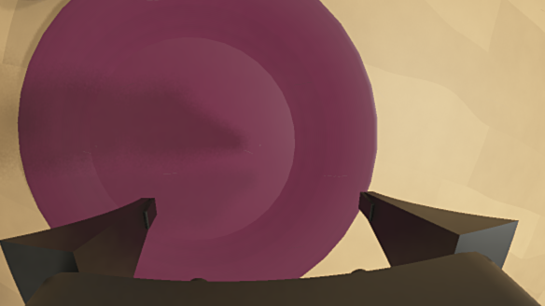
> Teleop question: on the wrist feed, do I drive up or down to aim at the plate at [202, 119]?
up
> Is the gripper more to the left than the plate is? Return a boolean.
false
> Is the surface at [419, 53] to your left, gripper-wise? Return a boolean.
false
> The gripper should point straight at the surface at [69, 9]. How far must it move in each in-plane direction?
left by 11.5 cm, up by 10.2 cm
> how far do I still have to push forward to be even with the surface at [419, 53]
7.7 cm
